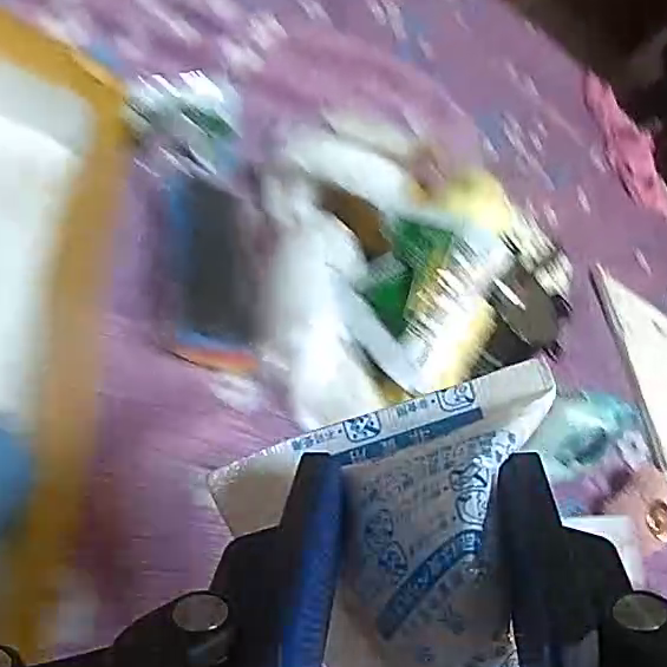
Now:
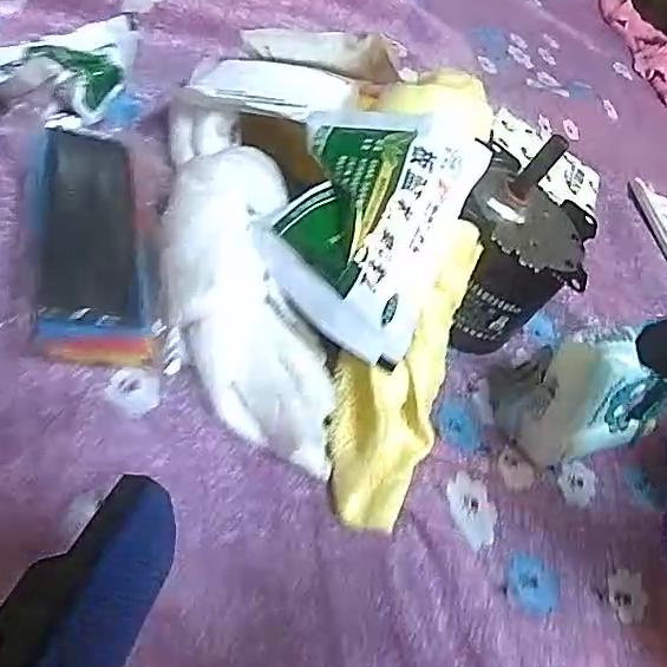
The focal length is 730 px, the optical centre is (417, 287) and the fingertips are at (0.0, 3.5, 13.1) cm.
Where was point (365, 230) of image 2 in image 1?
[416, 297]
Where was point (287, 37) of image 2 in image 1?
[352, 117]
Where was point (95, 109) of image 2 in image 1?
[209, 159]
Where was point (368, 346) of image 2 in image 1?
[412, 384]
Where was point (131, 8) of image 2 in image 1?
[230, 67]
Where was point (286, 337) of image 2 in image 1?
[353, 368]
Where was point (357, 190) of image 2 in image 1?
[418, 269]
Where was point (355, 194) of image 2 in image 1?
[417, 272]
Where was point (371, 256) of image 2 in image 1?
[418, 317]
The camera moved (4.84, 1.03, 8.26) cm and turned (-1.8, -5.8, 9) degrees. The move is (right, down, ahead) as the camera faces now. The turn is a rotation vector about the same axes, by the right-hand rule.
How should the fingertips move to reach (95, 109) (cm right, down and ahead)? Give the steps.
Same point in image 1: (209, 159)
Lens distortion: too large to triangulate
Estimated depth: about 25.0 cm
Right of the camera: about -12.2 cm
Down from the camera: about -6.7 cm
Offset = (right, down, depth) - fingertips = (-12.2, -6.7, 25.0) - (0.0, 3.5, 13.1) = (-12.2, -10.2, 11.9) cm
Between the fingers? no
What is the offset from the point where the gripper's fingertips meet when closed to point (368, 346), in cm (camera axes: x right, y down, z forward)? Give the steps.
Same point in image 1: (412, 384)
Lens distortion: small
With the camera's turn undone = (412, 384) rotated by (1.8, 5.8, -9) degrees = (499, 355)
Shift in x = 499 - 368 = 131 px
Pixels from centre = 499 - 417 = 82 px
Depth = (focal length * move right - pixels from centre * move ahead) / shift = (730 * 4.84 - 82 * 8.26) / 131 = (3533.2 - 677.32) / 131 = 2855.88 / 131 = 21.8 cm
Right of the camera = (x - centre x) * depth / focal length = (368 - 417) * 21.8 / 730 = -1.5 cm
Down from the camera = (y - centre y) * depth / focal length = (346 - 287) * 21.8 / 730 = 1.8 cm
Offset = (right, down, depth) - fingertips = (-1.5, 1.8, 21.8) - (0.0, 3.5, 13.1) = (-1.5, -1.7, 8.7) cm
Between the fingers? no
